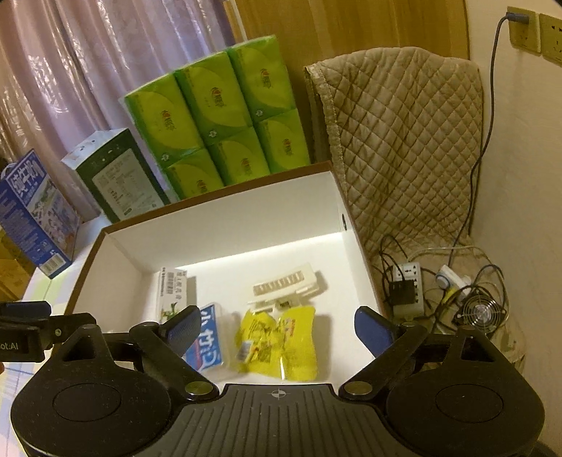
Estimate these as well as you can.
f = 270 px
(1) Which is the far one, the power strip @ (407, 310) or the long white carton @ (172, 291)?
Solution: power strip
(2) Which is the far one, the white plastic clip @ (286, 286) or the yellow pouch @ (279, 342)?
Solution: white plastic clip
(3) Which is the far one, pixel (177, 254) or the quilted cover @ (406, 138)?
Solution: quilted cover @ (406, 138)
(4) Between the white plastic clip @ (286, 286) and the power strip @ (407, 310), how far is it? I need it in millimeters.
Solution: 400
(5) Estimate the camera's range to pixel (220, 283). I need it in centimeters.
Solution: 36.5
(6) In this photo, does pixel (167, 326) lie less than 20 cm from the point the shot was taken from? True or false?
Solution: true
